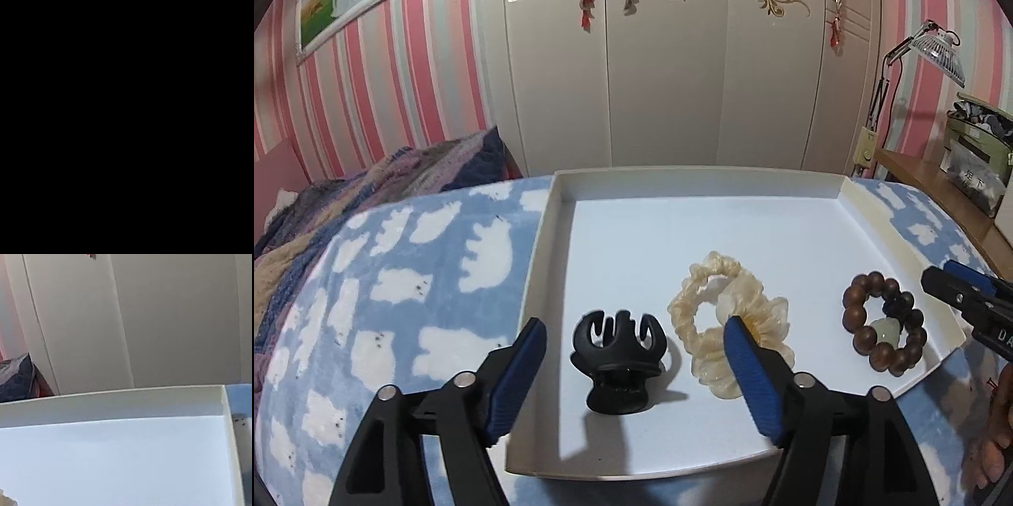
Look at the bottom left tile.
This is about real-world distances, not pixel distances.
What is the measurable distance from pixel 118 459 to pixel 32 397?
0.919 meters

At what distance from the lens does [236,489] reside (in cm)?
16.6

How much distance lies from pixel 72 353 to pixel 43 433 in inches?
30.65

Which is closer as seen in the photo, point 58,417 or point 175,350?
point 58,417

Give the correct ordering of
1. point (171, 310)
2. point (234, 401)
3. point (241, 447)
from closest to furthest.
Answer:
1. point (241, 447)
2. point (234, 401)
3. point (171, 310)

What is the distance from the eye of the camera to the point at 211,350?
0.961 m

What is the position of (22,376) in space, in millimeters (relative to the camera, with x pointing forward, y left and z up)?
(1104, 404, 27)

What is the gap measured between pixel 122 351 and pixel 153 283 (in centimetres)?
25.8

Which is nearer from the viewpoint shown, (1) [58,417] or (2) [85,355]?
(1) [58,417]

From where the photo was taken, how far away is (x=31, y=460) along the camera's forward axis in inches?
10.52

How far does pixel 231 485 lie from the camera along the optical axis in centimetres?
19.1

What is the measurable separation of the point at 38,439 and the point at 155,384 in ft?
2.500

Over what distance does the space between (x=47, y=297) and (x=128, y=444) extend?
87.5 centimetres

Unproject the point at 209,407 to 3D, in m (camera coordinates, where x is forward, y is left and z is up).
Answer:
(0.271, -0.079, -0.025)

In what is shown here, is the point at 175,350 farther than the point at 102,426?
Yes

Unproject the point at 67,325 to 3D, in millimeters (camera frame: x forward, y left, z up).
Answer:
(1030, 210, 200)

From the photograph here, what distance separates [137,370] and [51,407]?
0.733 m

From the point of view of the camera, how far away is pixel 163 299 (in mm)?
935

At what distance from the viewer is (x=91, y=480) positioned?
0.749ft

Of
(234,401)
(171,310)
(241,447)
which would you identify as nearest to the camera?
(241,447)

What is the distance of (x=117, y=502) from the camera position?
202 mm

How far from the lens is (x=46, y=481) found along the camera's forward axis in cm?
23.6

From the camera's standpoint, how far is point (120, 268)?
919 mm
